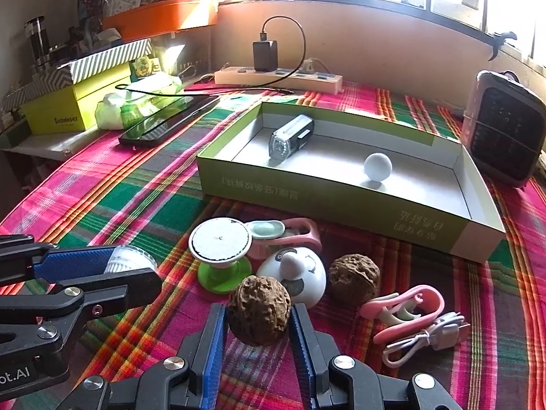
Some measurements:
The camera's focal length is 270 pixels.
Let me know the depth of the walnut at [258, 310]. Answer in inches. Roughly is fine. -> 4 in
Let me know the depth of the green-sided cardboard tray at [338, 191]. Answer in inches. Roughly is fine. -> 7 in
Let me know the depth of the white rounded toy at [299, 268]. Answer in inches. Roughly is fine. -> 5 in
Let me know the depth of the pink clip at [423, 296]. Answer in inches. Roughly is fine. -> 5 in
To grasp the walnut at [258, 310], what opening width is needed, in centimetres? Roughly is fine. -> 3 cm
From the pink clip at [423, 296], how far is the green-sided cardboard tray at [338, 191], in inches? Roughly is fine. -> 3 in
